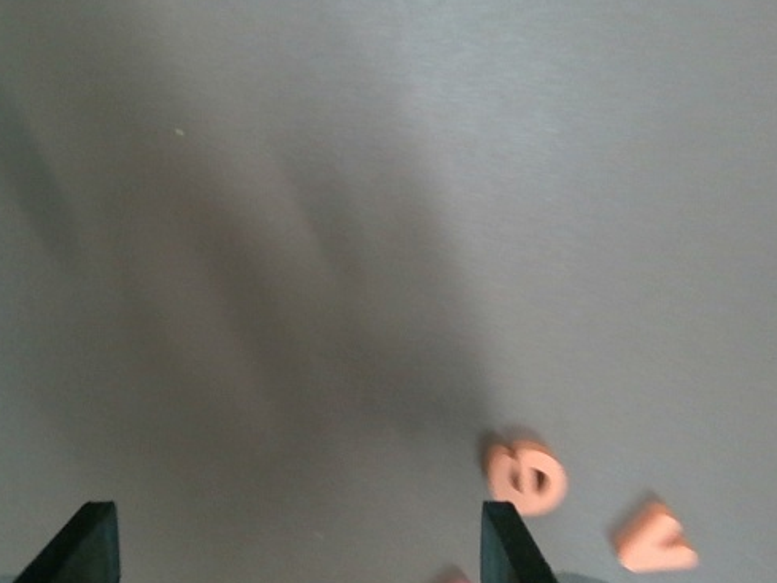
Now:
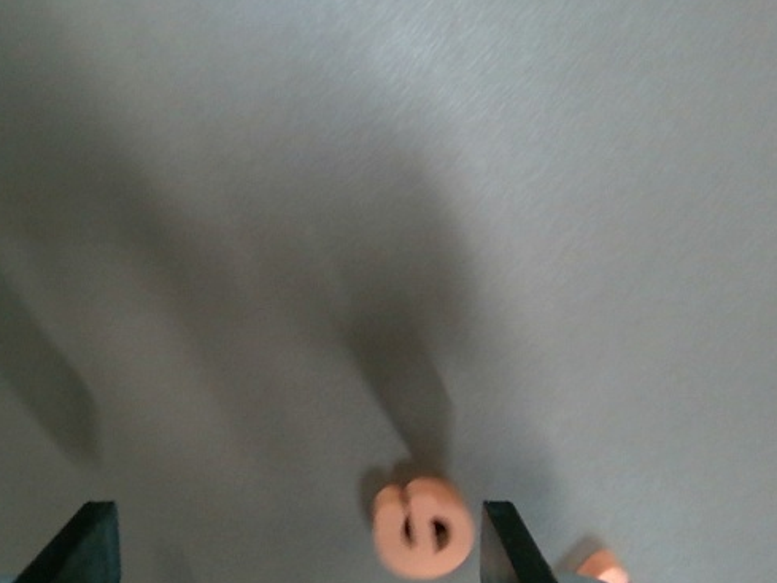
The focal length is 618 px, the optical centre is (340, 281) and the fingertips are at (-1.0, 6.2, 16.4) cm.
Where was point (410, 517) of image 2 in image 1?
[516, 467]
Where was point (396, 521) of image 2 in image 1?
[505, 469]
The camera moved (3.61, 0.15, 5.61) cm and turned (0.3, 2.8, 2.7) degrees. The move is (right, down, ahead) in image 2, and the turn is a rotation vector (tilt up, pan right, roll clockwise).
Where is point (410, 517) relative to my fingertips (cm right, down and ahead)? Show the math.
Match in image 1: (516, 467)
Lens distortion: small
Without the rotation = (516, 467) rotated by (-0.3, -2.8, -2.7) degrees = (493, 460)
Disparity in x = 493 − 410 = 83 px
Pixels from centre = 493 − 340 = 153 px
Depth = (focal length × move right − pixels from centre × move ahead) / disparity = (618 × 3.61 − 153 × 5.61) / 83 = (2230.98 − 858.33) / 83 = 1372.65 / 83 = 16.5 cm
Right of the camera = (x − centre x) × depth / focal length = (410 − 340) × 16.5 / 618 = 1.9 cm
Down from the camera = (y − centre y) × depth / focal length = (517 − 281) × 16.5 / 618 = 6.3 cm
From the fingertips = (right, down, depth) − fingertips = (1.9, 6.3, 16.5) − (-1.0, 6.2, 16.4) = (2.9, 0.1, 0.1) cm
Between the fingers? maybe
